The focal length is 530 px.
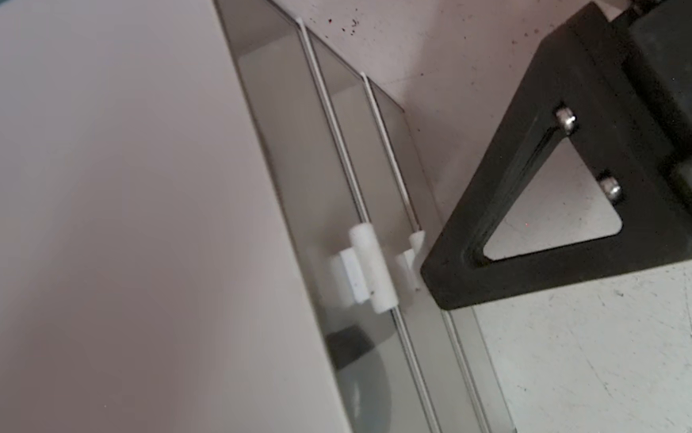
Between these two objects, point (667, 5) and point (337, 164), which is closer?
point (667, 5)

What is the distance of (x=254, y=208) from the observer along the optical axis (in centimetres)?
11.5

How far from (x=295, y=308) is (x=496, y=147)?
0.066 meters

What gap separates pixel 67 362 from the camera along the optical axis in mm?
127

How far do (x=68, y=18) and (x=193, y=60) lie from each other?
3.2 centimetres

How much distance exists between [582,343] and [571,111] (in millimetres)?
129

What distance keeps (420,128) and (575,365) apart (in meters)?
0.123

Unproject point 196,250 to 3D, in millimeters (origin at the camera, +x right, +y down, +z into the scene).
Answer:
(-27, 6, 119)

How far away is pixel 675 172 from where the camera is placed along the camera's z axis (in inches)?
4.04

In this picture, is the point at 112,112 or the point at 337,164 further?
the point at 337,164

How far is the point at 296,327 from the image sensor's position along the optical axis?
10.9 cm

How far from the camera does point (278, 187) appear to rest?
115 millimetres

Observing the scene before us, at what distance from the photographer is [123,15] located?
0.427ft

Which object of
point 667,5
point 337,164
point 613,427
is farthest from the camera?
point 613,427

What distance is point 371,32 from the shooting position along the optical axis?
0.865 ft

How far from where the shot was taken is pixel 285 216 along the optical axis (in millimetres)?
114

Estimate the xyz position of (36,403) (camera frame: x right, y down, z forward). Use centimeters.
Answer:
(-5.8, 3.4, 12.9)

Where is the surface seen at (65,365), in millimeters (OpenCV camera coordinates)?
(-52, 28, 127)

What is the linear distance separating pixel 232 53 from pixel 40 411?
7.7 centimetres

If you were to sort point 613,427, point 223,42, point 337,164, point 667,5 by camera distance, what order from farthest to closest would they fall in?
1. point 613,427
2. point 337,164
3. point 223,42
4. point 667,5

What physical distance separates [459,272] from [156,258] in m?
0.072

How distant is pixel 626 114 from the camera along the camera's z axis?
0.370ft
